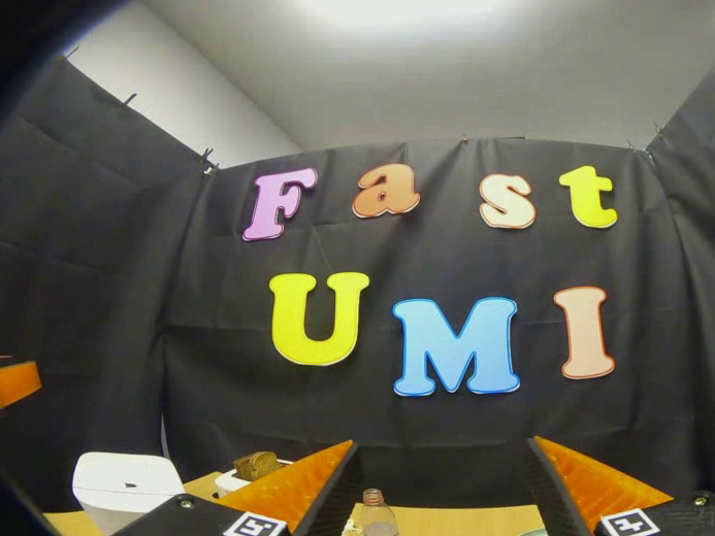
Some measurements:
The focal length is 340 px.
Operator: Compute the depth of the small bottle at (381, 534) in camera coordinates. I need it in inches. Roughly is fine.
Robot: around 14 inches
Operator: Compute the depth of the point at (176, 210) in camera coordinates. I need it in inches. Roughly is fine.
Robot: around 50 inches
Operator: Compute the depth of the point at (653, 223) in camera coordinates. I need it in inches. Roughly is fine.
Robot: around 29 inches
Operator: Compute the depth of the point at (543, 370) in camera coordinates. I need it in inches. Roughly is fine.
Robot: around 29 inches
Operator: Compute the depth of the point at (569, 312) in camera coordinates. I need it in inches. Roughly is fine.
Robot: around 30 inches
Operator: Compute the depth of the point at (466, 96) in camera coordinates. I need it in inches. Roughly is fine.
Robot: around 84 inches
